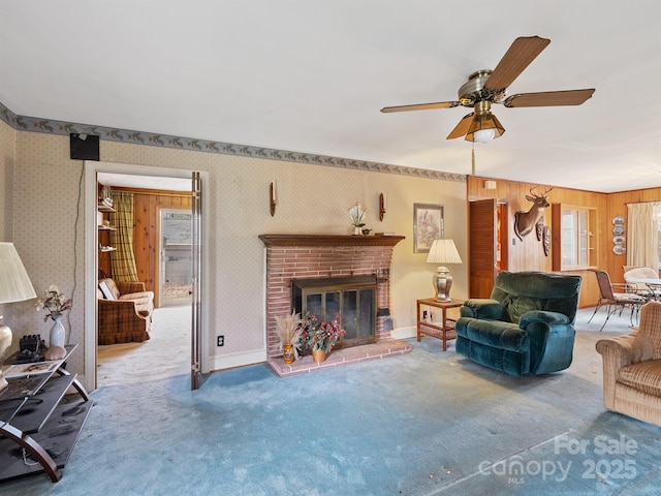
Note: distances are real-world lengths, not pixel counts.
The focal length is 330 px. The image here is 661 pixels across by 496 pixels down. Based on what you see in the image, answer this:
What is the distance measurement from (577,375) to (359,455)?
258cm

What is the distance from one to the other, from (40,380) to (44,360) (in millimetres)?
377

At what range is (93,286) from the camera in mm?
3025

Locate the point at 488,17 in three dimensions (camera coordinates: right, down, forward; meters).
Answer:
(0.75, -1.10, 1.58)

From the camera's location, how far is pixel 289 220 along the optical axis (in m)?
3.89

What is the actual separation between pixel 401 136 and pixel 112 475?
345cm

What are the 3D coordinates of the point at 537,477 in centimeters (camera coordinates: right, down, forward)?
(117, 129, 187)

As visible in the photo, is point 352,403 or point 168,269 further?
point 168,269

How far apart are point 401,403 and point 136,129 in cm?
342

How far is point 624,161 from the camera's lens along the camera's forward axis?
4.31 m

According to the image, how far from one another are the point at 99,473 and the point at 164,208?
5.47 metres

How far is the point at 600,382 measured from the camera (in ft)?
10.2

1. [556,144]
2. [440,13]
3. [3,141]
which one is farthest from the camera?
[556,144]

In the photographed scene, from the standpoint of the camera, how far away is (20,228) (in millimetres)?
2789

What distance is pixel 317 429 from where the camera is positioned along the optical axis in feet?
7.73

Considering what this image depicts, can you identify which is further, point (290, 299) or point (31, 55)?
point (290, 299)

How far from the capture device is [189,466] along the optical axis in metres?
1.97

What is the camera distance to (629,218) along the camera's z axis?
664 cm

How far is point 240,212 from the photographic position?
362cm

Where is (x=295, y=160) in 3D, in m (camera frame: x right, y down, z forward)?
(-0.41, -1.03, 3.91)

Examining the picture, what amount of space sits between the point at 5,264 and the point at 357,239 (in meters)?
3.07

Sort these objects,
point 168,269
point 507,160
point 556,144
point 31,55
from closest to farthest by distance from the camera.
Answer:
point 31,55
point 556,144
point 507,160
point 168,269
